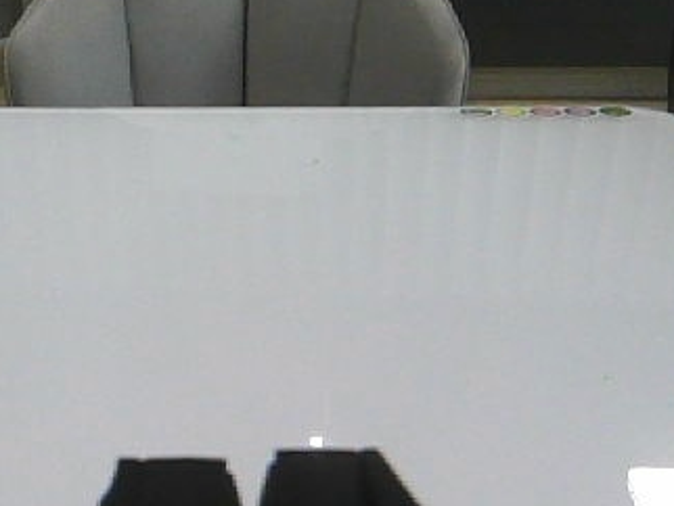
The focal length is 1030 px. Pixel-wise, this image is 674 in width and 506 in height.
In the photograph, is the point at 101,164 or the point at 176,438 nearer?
the point at 176,438

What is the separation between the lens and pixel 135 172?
0.728 metres

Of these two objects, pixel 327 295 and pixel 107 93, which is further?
pixel 107 93

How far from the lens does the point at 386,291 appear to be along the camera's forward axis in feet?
1.864

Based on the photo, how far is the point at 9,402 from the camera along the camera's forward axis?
0.457 m

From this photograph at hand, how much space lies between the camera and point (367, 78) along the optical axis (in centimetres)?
108.3

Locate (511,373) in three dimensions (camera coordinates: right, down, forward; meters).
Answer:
(0.081, 0.056, 0.497)

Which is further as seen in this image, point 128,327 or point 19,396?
point 128,327

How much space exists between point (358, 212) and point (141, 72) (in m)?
0.533

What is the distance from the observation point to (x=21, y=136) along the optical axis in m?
0.796

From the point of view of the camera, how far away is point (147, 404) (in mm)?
461

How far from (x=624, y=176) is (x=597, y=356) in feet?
0.826

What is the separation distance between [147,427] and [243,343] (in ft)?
0.272

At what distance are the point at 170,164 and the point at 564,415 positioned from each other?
1.236 feet

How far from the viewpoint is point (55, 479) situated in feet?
1.338

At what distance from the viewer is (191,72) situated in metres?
1.131

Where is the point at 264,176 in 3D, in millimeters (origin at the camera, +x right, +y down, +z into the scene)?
(-51, -54, 722)

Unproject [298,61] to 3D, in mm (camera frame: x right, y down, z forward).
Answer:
(-42, -209, 1125)

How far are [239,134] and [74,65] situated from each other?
1.141ft

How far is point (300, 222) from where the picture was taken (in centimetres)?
65.1

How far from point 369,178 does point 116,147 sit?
20.0 centimetres

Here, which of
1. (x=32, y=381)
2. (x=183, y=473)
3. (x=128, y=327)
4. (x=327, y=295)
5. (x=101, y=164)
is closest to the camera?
(x=183, y=473)

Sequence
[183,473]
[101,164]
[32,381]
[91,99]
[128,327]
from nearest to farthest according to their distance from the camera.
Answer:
[183,473]
[32,381]
[128,327]
[101,164]
[91,99]
